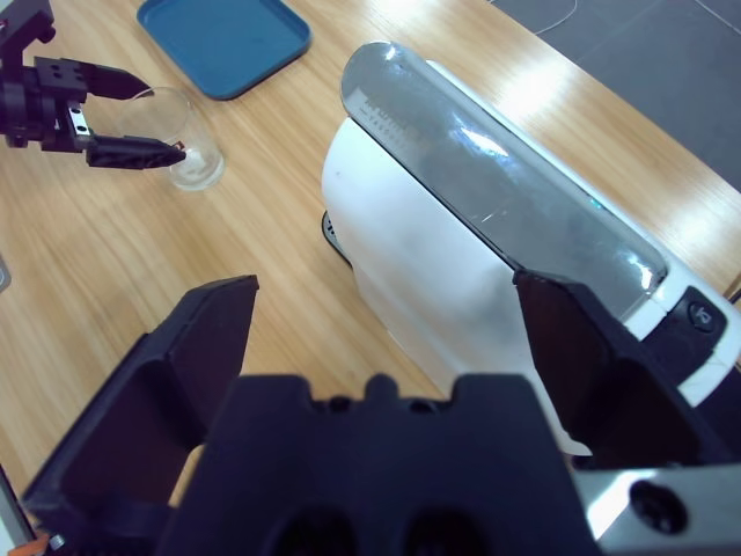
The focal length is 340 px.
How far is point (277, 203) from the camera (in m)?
0.39
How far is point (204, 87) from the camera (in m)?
0.43
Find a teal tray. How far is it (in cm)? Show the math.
Location: (226, 41)
Endpoints: (162, 50), (307, 50)
Span in pixels = 307 - 162 = 145 px
Physical span ≈ 19.9 cm
Depth = focal length * physical span / span in pixels = 340 * 19.9 / 145 = 46.7 cm
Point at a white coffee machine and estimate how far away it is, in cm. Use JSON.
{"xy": [463, 265], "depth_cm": 15.1}
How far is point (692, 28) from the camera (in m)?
1.44
